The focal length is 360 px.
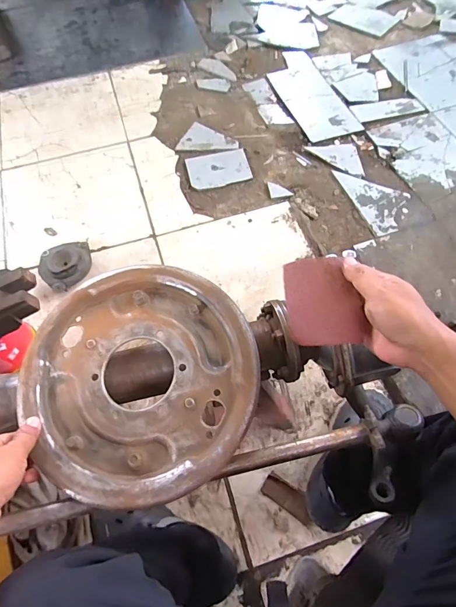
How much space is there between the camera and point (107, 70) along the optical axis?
130.7 cm

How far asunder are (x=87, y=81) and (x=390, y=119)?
3.460ft

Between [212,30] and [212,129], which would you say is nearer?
[212,129]

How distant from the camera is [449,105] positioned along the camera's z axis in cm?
118.6

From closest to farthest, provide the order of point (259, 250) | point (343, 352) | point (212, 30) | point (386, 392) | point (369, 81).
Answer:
point (343, 352)
point (386, 392)
point (259, 250)
point (369, 81)
point (212, 30)

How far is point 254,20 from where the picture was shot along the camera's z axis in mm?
1440

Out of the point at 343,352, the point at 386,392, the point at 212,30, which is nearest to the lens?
the point at 343,352

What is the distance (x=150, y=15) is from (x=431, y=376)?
1.755m

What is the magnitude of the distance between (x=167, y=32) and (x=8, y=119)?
70.4 centimetres

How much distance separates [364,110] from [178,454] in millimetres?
1242

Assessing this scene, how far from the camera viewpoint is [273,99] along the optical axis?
49.04 inches

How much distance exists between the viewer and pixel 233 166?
1.097 metres

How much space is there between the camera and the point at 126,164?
3.659 ft

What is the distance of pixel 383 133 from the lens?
3.764ft

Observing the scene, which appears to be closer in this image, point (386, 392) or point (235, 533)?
point (235, 533)

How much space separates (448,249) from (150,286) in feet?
2.675

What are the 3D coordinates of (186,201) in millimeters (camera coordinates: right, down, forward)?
(-120, -298, 1050)

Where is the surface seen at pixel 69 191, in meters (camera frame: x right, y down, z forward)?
(-0.473, -0.335, 1.073)

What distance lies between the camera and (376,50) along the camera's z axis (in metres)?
1.326

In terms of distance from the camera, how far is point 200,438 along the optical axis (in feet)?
1.409

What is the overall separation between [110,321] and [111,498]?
0.711 feet

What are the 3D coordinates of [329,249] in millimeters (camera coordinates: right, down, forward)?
(272, -144, 961)

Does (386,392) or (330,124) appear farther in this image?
(330,124)
